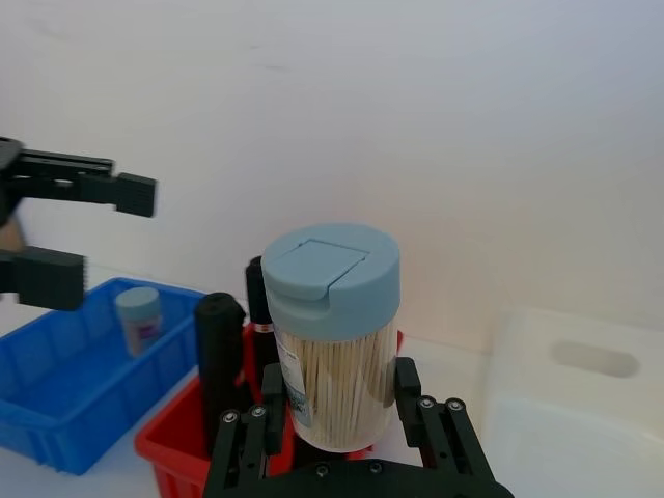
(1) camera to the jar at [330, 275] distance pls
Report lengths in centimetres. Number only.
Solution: 12.2
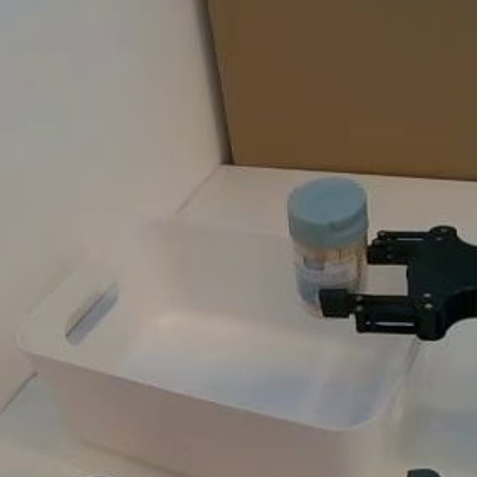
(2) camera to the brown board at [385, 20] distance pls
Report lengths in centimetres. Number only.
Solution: 76.8
